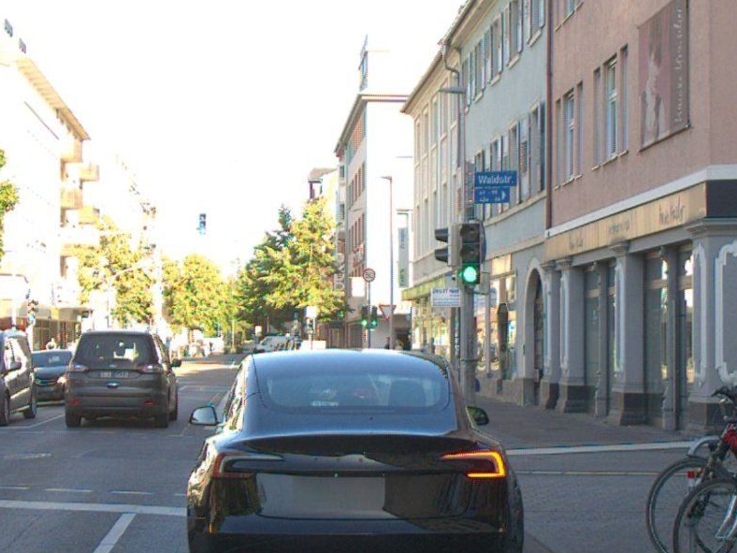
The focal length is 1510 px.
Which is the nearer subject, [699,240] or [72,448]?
[72,448]

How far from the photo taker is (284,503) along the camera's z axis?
7.50 m

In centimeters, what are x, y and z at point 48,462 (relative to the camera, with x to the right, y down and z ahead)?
(-401, 222, 1873)

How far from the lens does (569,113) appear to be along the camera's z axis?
3394cm

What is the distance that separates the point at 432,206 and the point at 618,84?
2974 cm

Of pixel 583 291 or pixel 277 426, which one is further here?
pixel 583 291

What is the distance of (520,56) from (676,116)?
1505 centimetres

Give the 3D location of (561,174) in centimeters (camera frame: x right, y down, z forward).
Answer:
(440, -220, 3461)

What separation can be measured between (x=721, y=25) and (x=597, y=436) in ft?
21.1

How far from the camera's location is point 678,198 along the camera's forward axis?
24.6 metres

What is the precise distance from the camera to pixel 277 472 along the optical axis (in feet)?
24.6

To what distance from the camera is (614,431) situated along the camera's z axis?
83.7 ft

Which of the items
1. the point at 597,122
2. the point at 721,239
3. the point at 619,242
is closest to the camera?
the point at 721,239

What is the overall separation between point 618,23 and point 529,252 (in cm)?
1005

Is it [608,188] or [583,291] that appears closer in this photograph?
[608,188]

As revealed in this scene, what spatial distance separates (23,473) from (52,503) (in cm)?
325

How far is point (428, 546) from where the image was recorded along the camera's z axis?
290 inches

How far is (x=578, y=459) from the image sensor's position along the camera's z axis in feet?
64.5

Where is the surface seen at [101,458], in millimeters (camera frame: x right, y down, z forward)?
(-3467, 2252, 19468)

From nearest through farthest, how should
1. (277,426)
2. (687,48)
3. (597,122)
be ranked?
1. (277,426)
2. (687,48)
3. (597,122)

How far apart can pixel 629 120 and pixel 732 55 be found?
543 centimetres

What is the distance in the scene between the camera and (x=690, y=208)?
23.9 metres

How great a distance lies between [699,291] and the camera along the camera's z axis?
23343mm
